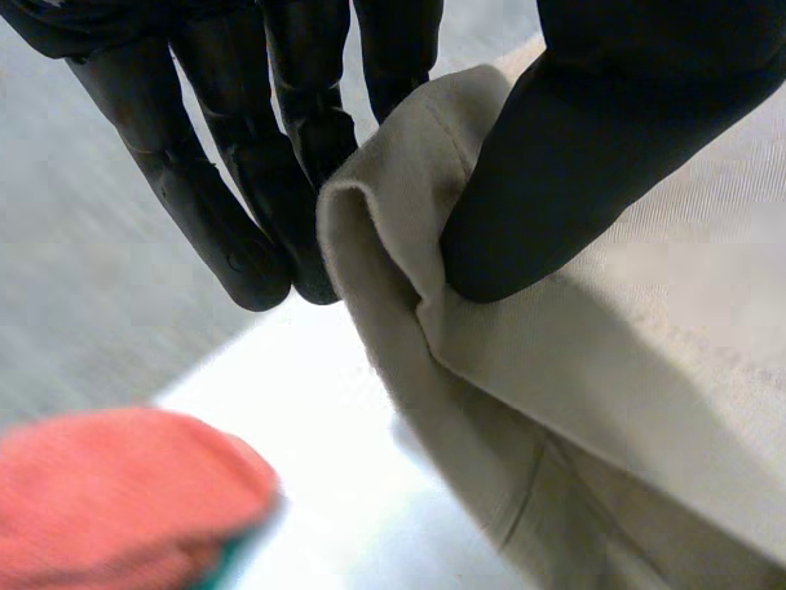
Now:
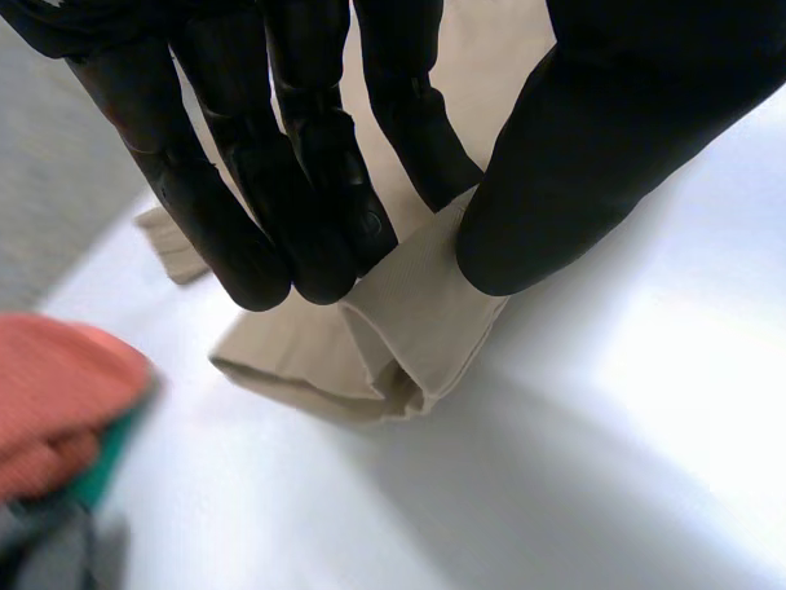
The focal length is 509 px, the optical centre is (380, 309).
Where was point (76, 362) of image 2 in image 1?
[219, 469]
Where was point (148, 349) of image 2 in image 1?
[271, 461]
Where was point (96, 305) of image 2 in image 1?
[225, 404]
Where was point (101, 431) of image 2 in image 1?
[227, 545]
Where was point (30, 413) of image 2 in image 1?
[175, 514]
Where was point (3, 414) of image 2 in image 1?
[154, 511]
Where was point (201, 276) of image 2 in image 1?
hidden
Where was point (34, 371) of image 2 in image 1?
[184, 472]
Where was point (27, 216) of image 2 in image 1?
[183, 312]
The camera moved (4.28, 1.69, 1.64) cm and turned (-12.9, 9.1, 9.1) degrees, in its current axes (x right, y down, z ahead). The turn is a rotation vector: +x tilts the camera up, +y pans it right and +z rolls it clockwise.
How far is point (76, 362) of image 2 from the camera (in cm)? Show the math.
Same point in image 1: (219, 469)
Lens distortion: small
Without the rotation = (219, 469) rotated by (12.9, -9.1, -9.1) degrees = (155, 385)
Disparity in x = 155 - 76 = 79 px
Pixels from centre = 155 - 380 = -225 px
Depth = (focal length * move right - pixels from centre * move ahead) / disparity = (509 * 4.28 - (-225) * 1.64) / 79 = (2178.52 - (-369)) / 79 = 2547.52 / 79 = 32.2 cm
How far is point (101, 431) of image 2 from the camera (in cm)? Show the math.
Same point in image 1: (227, 545)
Lens distortion: small
Without the rotation = (227, 545) rotated by (12.9, -9.1, -9.1) degrees = (181, 452)
Disparity in x = 181 - 101 = 80 px
Pixels from centre = 181 - 380 = -199 px
Depth = (focal length * move right - pixels from centre * move ahead) / disparity = (509 * 4.28 - (-199) * 1.64) / 80 = (2178.52 - (-326.36)) / 80 = 2504.88 / 80 = 31.3 cm
